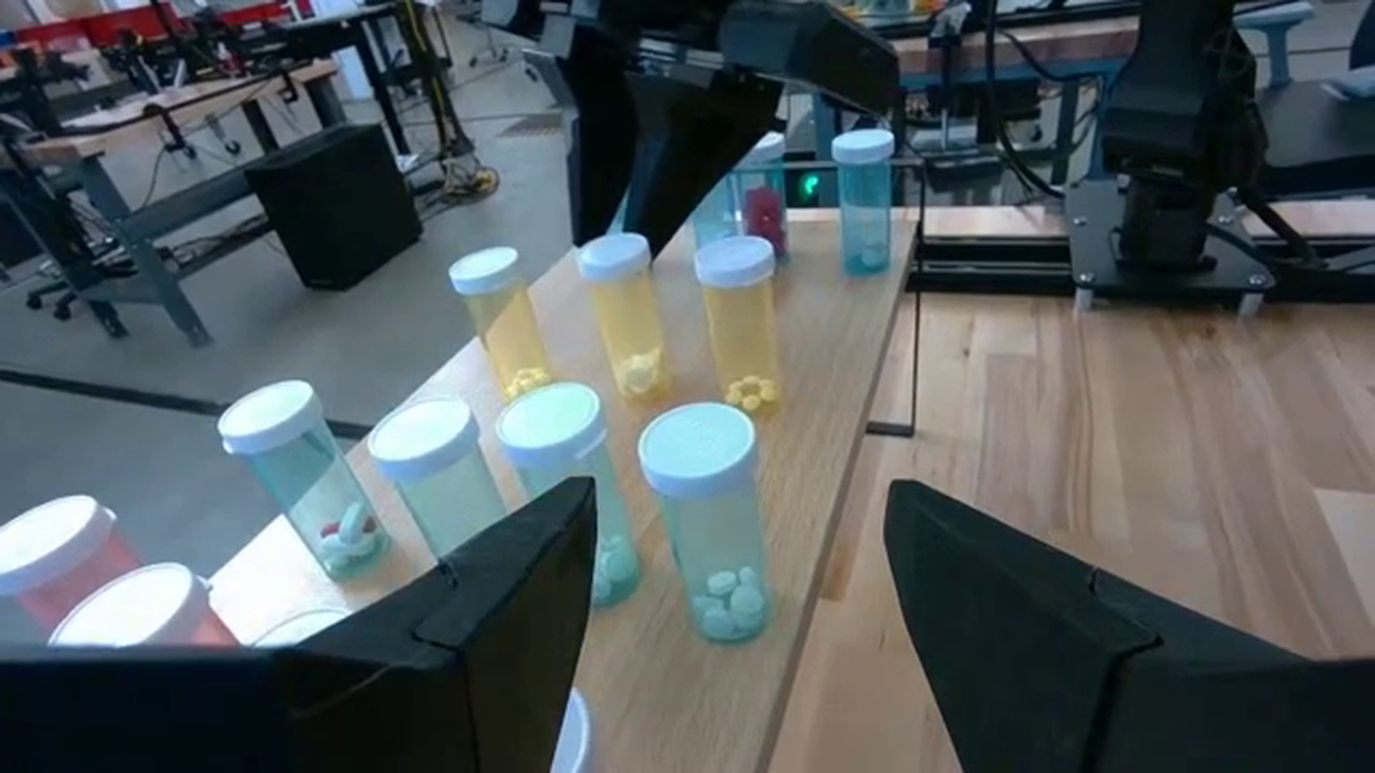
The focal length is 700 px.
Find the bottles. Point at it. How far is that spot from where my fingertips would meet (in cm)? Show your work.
Where the fingertips would meet: at (756, 514), depth: about 11.0 cm
Bottles: at (703, 516), depth: about 15.3 cm
Forward = object depth - fingertip depth = 15.3 - 11.0 = 4.3 cm
Right of the fingertips: about -0.8 cm
Down from the fingertips: about 0.8 cm
Total distance = sqrt(forward^2 + right^2 + down^2) = sqrt(4.3^2 + (-0.8)^2 + 0.8^2) = 4.4 cm
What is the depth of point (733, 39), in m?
0.23
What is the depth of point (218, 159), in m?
3.56
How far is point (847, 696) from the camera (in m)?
0.31
